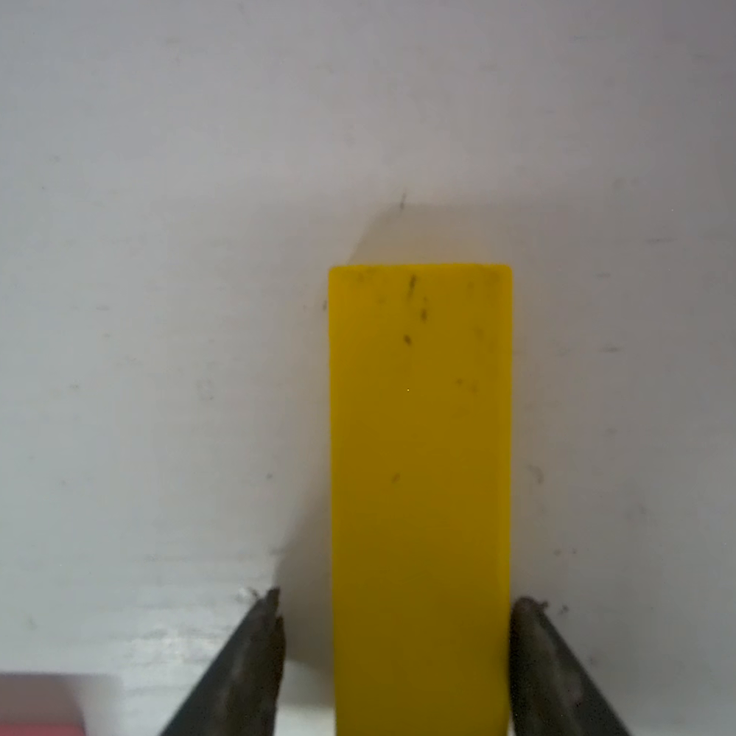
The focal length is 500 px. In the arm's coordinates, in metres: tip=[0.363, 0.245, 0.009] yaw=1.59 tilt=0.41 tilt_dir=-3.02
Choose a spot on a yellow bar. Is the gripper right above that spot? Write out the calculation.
Yellow bar: at (421, 503)
Spot straight below the gripper: (405, 633)
Offset right in the picture ≈ 0.003 m
Offset up in the picture ≈ 0.028 m
Picture right, in the arm's axes = (cos(yaw), sin(yaw)) = (cos(1.59), sin(1.59)) = (-0.019, 1.000)
Picture up, in the arm's axes = (-sin(yaw), cos(yaw)) = (-1.000, -0.019)
Move = offset right × picture right + offset up × picture up = 0.003 × (-0.019, 1.000) + 0.028 × (-1.000, -0.019) = (-0.028, 0.002) m
New position = tip + move = (0.363, 0.245) + (-0.028, 0.002) = (0.335, 0.247) m
Distance to move = √((-0.028)² + 0.002²) = 0.028 m
Lined up (within 0.02 m)? 0.028 ≥ 0.02, so no
